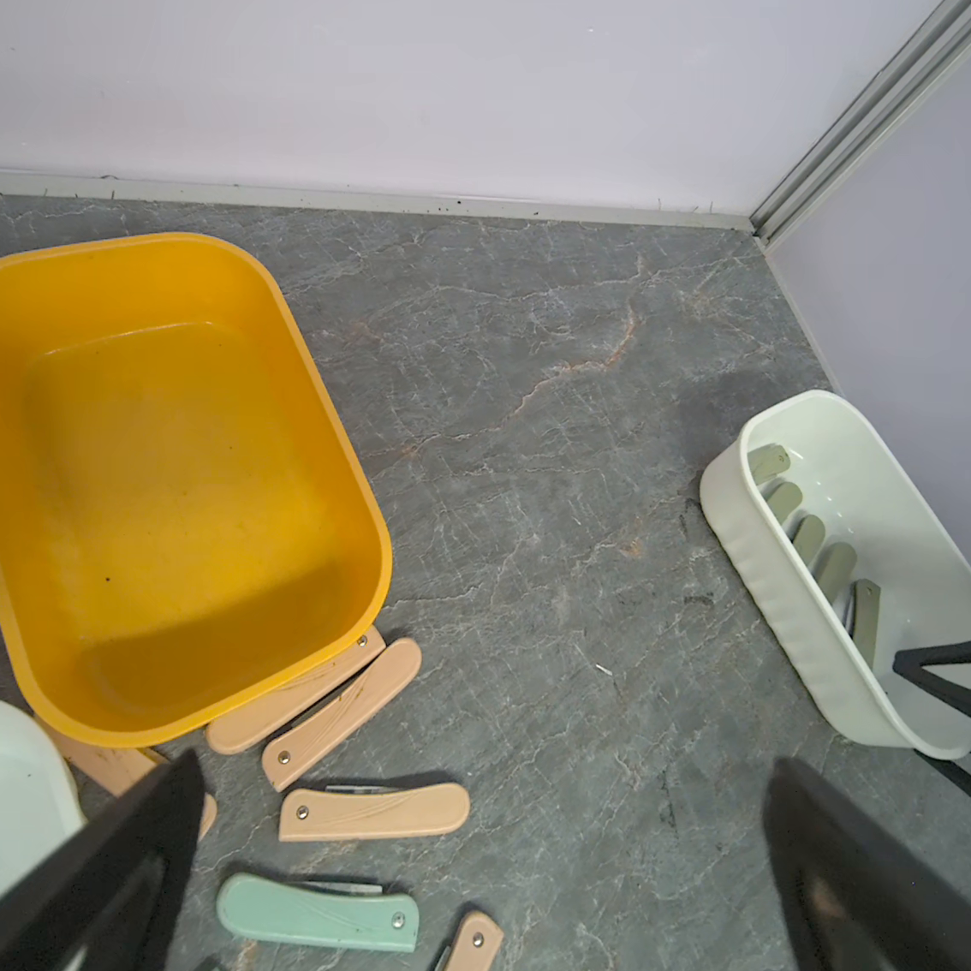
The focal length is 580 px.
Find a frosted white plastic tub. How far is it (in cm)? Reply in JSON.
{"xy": [860, 492], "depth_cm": 48.3}
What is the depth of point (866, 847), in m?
0.073
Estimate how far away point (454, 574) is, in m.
0.378
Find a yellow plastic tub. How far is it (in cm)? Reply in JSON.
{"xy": [181, 528], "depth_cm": 33.3}
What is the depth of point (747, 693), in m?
0.413
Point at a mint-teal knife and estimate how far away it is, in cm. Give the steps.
Pixel: (295, 914)
Opposite edges: (216, 904), (417, 922)
Size in the image = √((417 − 216)² + (922 − 904)²) = 202 px
Real size ≈ 9.6 cm
Distance from the camera = focal length × real size ÷ size in the image = 580 × 9.6 ÷ 202 = 27.6 cm
